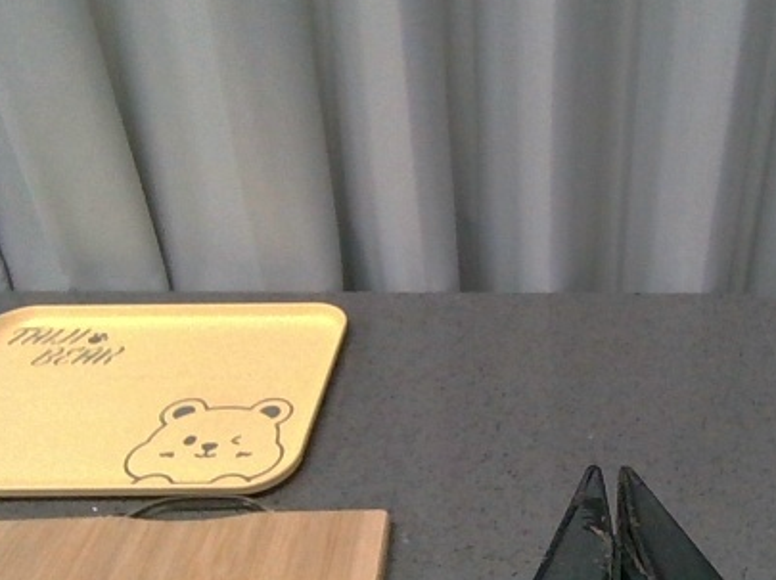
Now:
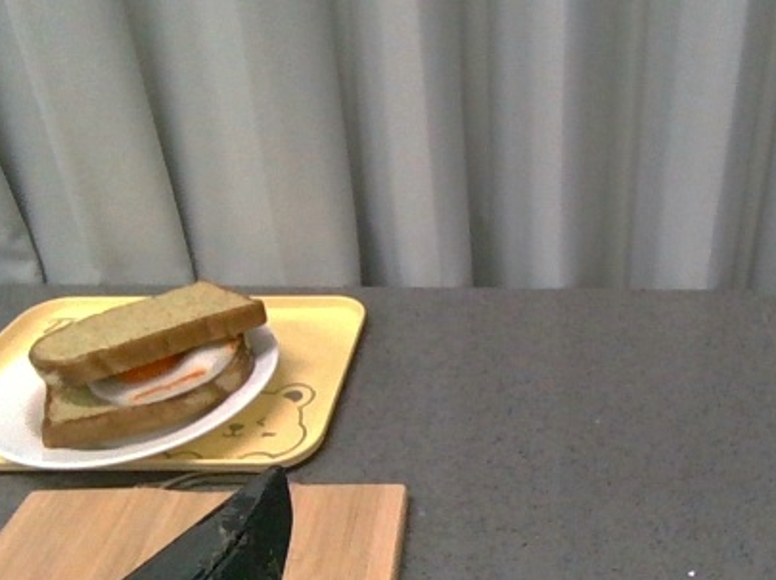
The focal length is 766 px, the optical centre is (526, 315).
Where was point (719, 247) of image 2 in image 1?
[715, 249]
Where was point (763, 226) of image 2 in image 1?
[761, 227]
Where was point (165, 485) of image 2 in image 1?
[132, 512]
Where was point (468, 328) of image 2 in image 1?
[455, 336]
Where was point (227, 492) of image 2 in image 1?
[197, 521]
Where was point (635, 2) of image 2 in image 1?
out of view
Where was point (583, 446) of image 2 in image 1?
[575, 465]
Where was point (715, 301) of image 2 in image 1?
[712, 305]
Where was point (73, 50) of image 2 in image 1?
[33, 47]
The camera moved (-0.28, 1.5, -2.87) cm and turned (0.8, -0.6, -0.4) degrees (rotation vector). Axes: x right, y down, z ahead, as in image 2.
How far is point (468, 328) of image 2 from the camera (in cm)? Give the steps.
Same point in image 1: (455, 336)
Lens distortion: small
With the camera's turn undone = (455, 336) rotated by (-0.8, 0.6, 0.4) degrees = (463, 346)
Disparity in y = 346 - 328 = 18 px
Pixels from centre = 346 - 315 = 31 px
Depth = (focal length · move down - pixels from centre · move ahead) / disparity = (766 · 1.5 - 31 · (-2.87)) / 18 = (1149 - (-88.97)) / 18 = 1237.97 / 18 = 68.8 cm
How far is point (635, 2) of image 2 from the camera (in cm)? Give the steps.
Same point in image 1: out of view, so can't triangulate
Estimated depth ≈ 65.6 cm
